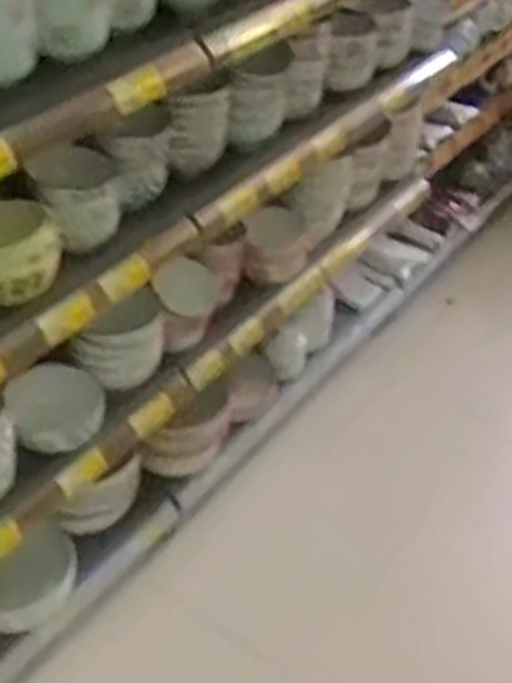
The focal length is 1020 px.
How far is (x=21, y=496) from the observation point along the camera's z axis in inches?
60.44

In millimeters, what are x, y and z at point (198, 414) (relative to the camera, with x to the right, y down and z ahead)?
(-109, 136, 1895)

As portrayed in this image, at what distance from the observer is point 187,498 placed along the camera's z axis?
1925 millimetres

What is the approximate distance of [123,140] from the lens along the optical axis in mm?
1432

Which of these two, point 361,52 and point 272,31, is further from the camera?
point 361,52

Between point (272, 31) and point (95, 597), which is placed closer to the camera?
point (272, 31)

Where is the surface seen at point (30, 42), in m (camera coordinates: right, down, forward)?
(-0.274, -0.363, 1.210)

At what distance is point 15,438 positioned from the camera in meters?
1.43

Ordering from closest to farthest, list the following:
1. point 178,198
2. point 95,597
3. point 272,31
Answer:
1. point 272,31
2. point 178,198
3. point 95,597

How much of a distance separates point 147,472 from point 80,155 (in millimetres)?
675

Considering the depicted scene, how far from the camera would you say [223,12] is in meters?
1.41

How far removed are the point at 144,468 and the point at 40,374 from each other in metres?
0.44

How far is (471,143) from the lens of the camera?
2.87 m

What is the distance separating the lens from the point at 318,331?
92.02 inches

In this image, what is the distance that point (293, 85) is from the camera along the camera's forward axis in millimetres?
1739

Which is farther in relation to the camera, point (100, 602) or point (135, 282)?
point (100, 602)

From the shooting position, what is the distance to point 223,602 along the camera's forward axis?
6.371 feet

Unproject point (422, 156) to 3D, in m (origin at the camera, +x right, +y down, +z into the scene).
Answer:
(0.401, -0.448, 2.480)

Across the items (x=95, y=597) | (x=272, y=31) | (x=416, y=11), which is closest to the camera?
(x=272, y=31)

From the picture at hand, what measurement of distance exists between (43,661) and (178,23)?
3.382 feet

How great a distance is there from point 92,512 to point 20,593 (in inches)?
6.75

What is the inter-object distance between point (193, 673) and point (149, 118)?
3.271 ft

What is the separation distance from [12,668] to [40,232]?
2.434 feet
